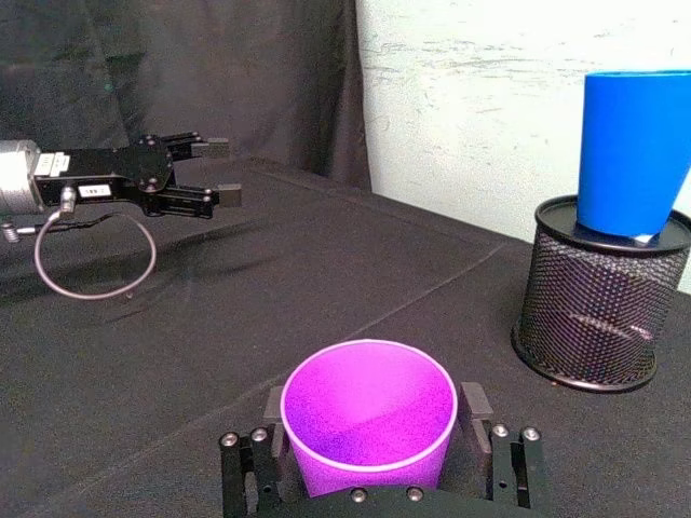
[request] Which sits closer to the camera, the surface at (288, 147) or the purple cup near (369, 414), in this frame?
1: the purple cup near (369, 414)
2: the surface at (288, 147)
[reply] 1
[request] How far off is the surface at (139, 434) from whoever took this picture?
1: 5.8 in
2: 27.6 in
3: 16.4 in
4: 9.7 in
[reply] 4
[request] Which is farther from the spot the photo was taken from, the surface at (584, 305) or the surface at (95, 96)?
1: the surface at (95, 96)
2: the surface at (584, 305)
[reply] 1
[request] From where the camera sits, does the surface at (120, 446) lie nearer than the surface at (509, 75)?
1: No
2: Yes
[reply] 2
[request] How far into the scene is the surface at (526, 268), counting from the camera?
1: 8.5 in
2: 15.8 in
3: 29.4 in
4: 4.6 in
[reply] 2
[request] What distance is there between the purple cup near (369, 414) and the surface at (120, 446)?
1: 6.3 in
2: 3.8 in
[reply] 1
